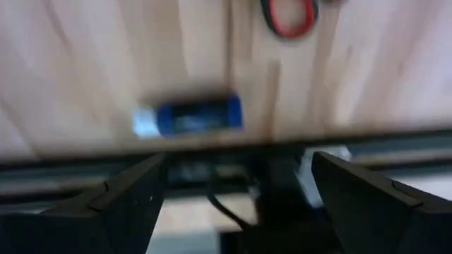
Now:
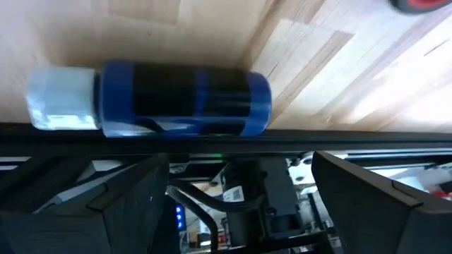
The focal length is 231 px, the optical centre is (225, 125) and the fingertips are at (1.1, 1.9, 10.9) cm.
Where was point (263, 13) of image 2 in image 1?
[225, 60]
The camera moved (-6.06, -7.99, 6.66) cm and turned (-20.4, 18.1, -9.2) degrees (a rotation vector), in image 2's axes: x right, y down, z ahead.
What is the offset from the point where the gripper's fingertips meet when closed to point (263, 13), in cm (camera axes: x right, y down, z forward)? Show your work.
Match in image 1: (225, 60)
Lens distortion: small
With the camera's turn undone = (225, 60) rotated by (20.4, -18.1, 9.2) degrees = (163, -56)
Parallax in x = 163 − 263 = -100 px
Pixels from centre = 163 − 225 = -62 px
Depth = (focal length × move right − pixels from centre × move ahead) ÷ parallax = (231 × (-6.06) − (-62) × 6.66) ÷ (-100) = (-1399.86 − (-412.92)) ÷ (-100) = -986.94 ÷ (-100) = 9.9 cm
Right of the camera = (x − centre x) × depth ÷ focal length = (263 − 225) × 9.9 ÷ 231 = 1.6 cm
Down from the camera = (y − centre y) × depth ÷ focal length = (13 − 125) × 9.9 ÷ 231 = -4.8 cm
From the fingertips = (right, down, depth) − fingertips = (1.6, -4.8, 9.9) − (1.1, 1.9, 10.9) = (0.5, -6.7, -1.0) cm
Between the fingers? no
